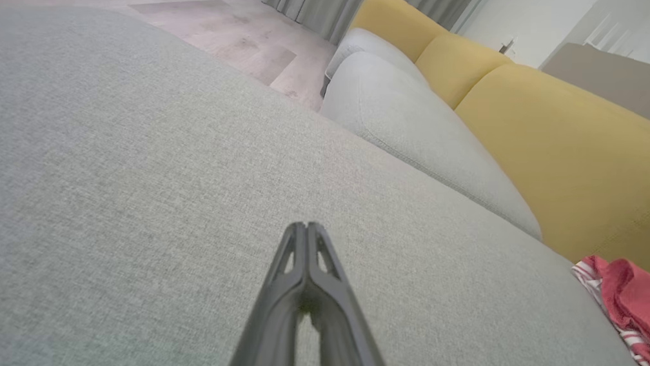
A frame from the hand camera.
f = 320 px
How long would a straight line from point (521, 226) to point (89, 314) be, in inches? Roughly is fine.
32 in.
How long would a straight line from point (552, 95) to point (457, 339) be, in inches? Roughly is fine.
46 in.
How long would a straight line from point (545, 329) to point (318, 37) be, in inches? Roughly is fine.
138 in.
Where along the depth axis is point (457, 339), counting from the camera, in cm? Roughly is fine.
22 cm.
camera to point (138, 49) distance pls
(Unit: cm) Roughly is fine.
32 cm.
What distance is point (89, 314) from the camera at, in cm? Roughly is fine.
12 cm.
